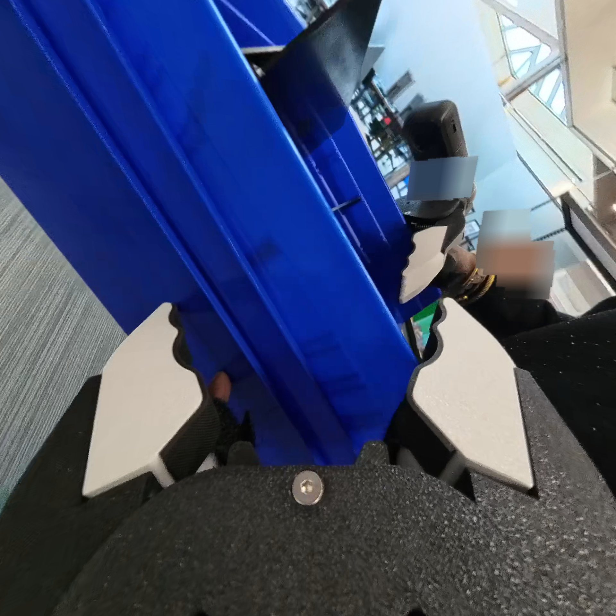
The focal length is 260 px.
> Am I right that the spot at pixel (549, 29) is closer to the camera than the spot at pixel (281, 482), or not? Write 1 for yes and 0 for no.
0
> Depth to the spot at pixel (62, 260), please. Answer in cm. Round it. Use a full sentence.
The depth of the spot at pixel (62, 260) is 94 cm.
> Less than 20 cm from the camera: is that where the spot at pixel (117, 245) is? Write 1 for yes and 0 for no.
1
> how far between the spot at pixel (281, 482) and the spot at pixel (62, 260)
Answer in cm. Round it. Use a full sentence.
The direct distance between the spot at pixel (281, 482) and the spot at pixel (62, 260) works out to 127 cm.
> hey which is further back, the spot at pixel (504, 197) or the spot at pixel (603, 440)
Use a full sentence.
Measured from the camera, the farther of the spot at pixel (504, 197) and the spot at pixel (603, 440) is the spot at pixel (504, 197).
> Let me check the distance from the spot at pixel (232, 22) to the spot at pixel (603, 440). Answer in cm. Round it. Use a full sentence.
A straight line from the spot at pixel (232, 22) to the spot at pixel (603, 440) would be 38 cm long.
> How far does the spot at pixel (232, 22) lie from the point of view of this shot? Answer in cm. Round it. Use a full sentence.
From the lens, the spot at pixel (232, 22) is about 17 cm away.
